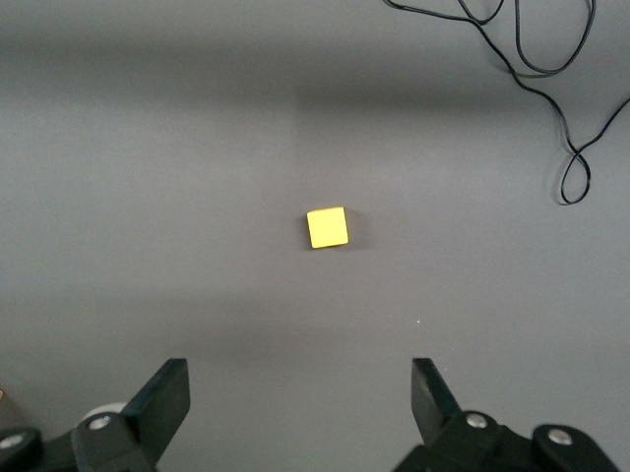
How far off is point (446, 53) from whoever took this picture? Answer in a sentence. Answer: From where the picture was taken, point (446, 53) is about 53.7 cm away.
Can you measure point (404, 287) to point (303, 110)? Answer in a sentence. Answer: The Euclidean distance from point (404, 287) to point (303, 110) measures 30.3 cm.
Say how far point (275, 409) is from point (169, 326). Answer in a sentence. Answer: The real-world distance between point (275, 409) and point (169, 326) is approximately 21.5 cm.
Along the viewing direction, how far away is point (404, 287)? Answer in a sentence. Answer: The estimated depth of point (404, 287) from the camera is 57.6 cm.
